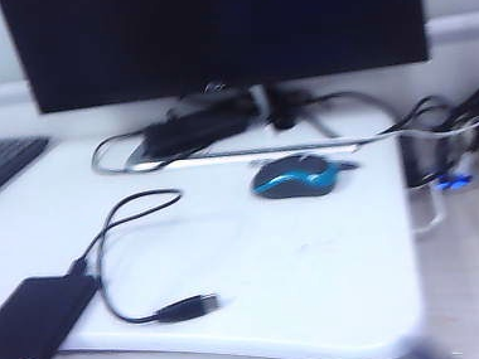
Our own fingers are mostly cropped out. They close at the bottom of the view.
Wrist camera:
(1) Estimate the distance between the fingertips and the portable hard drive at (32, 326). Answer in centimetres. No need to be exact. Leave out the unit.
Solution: 45
